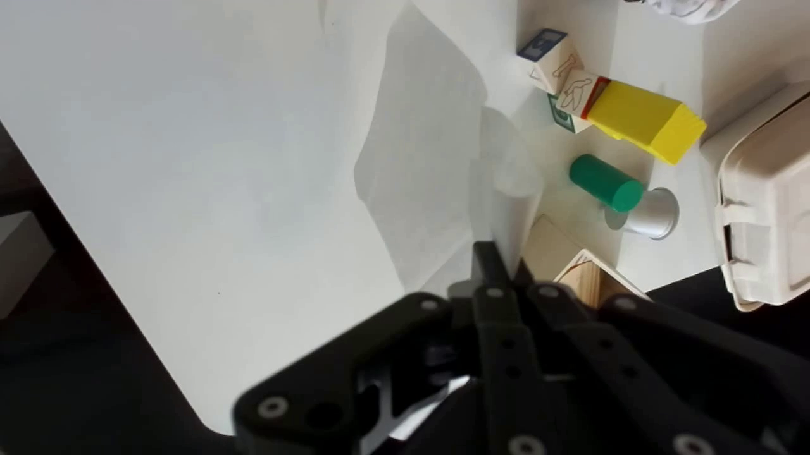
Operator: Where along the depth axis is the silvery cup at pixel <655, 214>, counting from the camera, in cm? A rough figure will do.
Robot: 41 centimeters
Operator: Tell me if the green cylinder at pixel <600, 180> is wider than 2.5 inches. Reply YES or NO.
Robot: NO
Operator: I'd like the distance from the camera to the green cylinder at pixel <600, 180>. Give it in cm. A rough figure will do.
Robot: 38 centimeters
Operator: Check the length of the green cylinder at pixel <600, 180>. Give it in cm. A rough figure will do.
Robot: 6 centimeters
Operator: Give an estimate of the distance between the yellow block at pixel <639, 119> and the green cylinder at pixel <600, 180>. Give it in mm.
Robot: 105 millimeters
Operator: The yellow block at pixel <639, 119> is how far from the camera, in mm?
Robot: 280 millimeters
